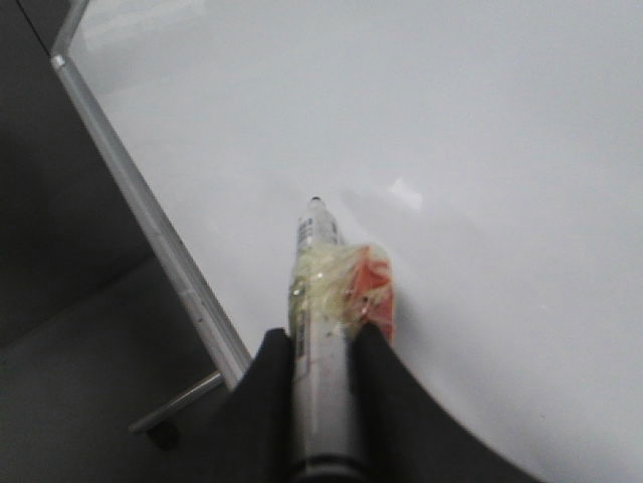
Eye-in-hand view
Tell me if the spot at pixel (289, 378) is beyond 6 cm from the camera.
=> Yes
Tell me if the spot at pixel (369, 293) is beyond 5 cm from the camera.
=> Yes
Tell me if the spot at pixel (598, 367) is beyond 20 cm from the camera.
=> No
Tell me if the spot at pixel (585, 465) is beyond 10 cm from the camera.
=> Yes
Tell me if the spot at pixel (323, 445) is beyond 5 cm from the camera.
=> Yes
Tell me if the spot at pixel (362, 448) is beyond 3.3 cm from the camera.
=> Yes
